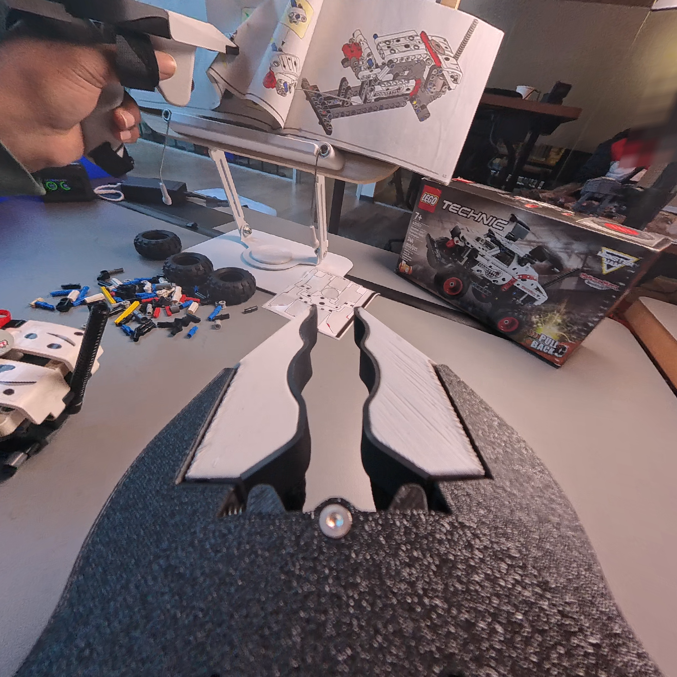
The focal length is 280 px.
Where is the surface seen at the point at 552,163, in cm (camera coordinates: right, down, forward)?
(213.4, -174.1, 283.0)

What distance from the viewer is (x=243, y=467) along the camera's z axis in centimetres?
6.5

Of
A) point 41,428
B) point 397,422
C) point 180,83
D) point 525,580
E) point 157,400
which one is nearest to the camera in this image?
point 525,580

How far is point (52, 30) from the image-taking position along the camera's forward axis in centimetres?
19.1

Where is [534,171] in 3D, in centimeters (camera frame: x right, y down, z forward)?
(207.4, -176.8, 300.2)

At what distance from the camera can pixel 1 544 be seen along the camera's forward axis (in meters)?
0.146

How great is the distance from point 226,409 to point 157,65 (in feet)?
0.963

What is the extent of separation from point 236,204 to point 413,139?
10.88 inches

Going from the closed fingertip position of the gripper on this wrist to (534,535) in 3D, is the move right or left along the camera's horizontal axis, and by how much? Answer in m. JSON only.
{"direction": "right", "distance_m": 0.037}

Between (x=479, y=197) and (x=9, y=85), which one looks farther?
(x=479, y=197)

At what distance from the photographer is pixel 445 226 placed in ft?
1.252

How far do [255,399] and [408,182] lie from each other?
462.6 centimetres

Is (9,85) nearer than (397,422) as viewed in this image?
No

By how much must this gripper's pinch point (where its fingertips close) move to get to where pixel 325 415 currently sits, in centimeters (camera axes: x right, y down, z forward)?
(-1.0, 7.8, 8.3)

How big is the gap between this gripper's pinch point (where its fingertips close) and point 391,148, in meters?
0.204

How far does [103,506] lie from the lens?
0.541ft

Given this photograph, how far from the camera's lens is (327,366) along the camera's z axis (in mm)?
280

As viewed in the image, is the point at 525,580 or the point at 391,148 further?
the point at 391,148

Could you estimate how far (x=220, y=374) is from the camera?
0.300 feet

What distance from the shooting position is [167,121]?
1.035ft

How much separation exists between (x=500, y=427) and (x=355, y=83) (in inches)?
12.53

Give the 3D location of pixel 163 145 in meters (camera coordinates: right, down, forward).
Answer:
(-2.776, -3.067, 4.513)

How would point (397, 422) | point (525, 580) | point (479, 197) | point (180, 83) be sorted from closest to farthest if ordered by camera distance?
point (525, 580) < point (397, 422) < point (180, 83) < point (479, 197)

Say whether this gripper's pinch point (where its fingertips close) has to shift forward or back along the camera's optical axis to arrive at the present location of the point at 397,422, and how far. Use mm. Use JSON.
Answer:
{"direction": "back", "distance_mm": 77}

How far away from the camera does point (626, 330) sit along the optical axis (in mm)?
429

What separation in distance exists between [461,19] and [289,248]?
12.64 inches

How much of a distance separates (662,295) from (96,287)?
83.08 inches
